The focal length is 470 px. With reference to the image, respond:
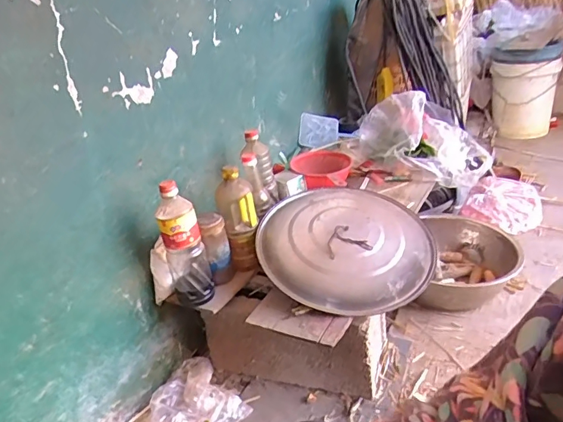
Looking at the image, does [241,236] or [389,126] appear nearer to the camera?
[241,236]

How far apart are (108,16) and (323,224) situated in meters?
0.57

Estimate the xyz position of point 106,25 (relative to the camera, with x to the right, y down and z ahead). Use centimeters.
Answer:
(-31.4, -33.2, 83.3)

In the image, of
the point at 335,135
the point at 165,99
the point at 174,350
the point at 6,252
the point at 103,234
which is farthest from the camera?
the point at 335,135

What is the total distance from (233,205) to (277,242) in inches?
5.16

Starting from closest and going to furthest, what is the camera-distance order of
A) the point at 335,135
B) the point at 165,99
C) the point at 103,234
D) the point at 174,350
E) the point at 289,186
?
1. the point at 103,234
2. the point at 165,99
3. the point at 174,350
4. the point at 289,186
5. the point at 335,135

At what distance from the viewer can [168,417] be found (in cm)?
96.6

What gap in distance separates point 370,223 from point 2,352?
2.319 ft

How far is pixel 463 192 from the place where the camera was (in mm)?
1408

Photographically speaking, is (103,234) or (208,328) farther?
(208,328)

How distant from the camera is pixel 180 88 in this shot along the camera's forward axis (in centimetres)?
102.7

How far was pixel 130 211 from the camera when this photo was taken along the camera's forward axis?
0.94 metres

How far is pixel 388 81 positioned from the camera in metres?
1.47

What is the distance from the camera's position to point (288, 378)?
104.8 cm

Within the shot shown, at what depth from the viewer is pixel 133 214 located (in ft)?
3.08

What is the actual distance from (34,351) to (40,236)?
7.80 inches

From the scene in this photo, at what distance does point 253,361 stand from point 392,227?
430 mm

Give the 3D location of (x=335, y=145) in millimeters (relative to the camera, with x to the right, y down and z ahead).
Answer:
(167, -202, 1433)

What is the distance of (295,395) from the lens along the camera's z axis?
40.36 inches

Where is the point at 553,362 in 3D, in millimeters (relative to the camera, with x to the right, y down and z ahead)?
(130, 72, 223)

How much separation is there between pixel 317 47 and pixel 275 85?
0.830ft

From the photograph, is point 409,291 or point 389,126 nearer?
point 409,291

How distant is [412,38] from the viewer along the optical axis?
1.34m
